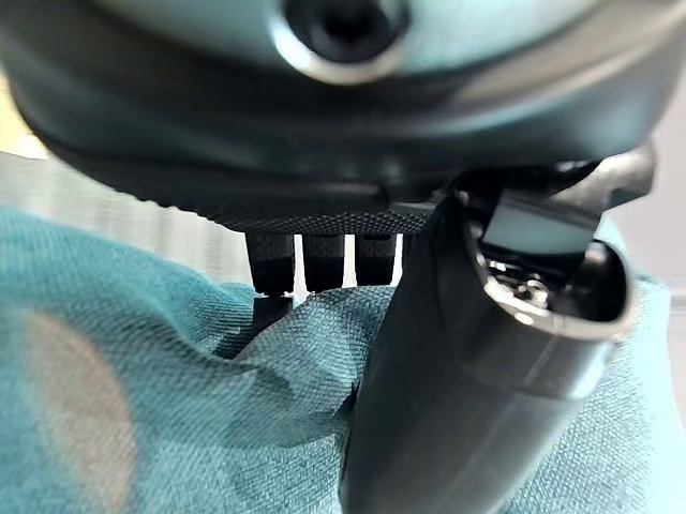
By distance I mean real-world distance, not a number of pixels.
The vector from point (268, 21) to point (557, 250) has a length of sixty-four millimetres.
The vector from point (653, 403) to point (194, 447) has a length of one hundred fifty-five millimetres.
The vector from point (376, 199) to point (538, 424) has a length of fifty-eight millimetres.
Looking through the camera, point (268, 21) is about forty-seven millimetres away.
